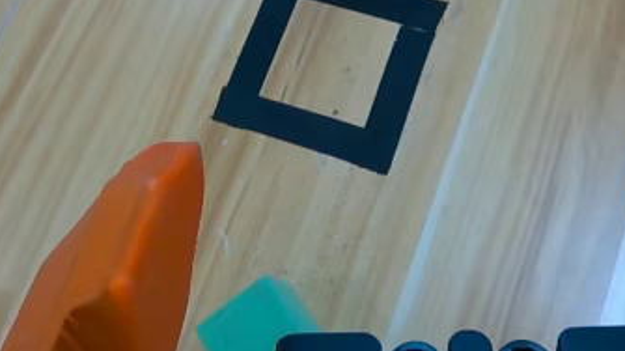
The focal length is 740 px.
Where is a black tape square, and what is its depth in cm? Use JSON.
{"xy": [370, 144], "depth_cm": 38.5}
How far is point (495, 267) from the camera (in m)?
0.354
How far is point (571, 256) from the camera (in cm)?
35.0
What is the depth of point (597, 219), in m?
0.353
